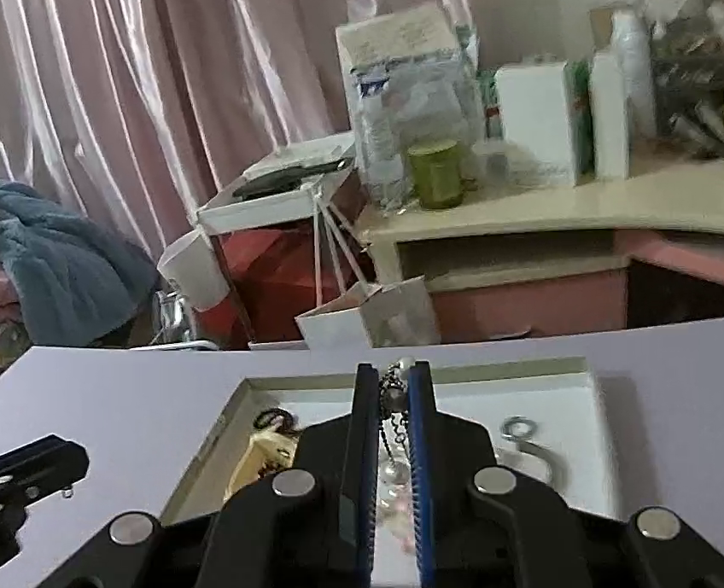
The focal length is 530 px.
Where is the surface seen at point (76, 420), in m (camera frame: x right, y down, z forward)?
(-0.316, 0.145, 0.512)

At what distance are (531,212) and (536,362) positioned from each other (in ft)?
1.287

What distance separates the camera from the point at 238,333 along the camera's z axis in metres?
0.913

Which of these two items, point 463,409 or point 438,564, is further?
point 463,409

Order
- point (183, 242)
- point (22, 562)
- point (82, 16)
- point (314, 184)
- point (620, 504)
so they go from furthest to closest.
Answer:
point (82, 16)
point (183, 242)
point (314, 184)
point (22, 562)
point (620, 504)

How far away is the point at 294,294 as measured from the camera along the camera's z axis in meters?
0.836

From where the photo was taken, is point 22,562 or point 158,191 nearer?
point 22,562

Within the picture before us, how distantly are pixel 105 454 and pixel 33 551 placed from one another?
0.423 ft

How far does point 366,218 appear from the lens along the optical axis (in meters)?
0.811

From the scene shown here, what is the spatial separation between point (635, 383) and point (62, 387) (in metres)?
0.627

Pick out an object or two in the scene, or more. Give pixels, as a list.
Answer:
- pearl chain [395, 466]

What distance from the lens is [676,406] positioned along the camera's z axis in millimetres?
332

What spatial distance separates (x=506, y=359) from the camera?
0.436 m

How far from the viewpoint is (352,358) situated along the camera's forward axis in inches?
19.88

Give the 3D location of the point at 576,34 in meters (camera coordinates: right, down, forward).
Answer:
(0.436, -0.525, 0.917)

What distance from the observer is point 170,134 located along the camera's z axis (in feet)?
3.555

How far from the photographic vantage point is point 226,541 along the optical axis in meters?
0.069

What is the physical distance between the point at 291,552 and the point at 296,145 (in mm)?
1058
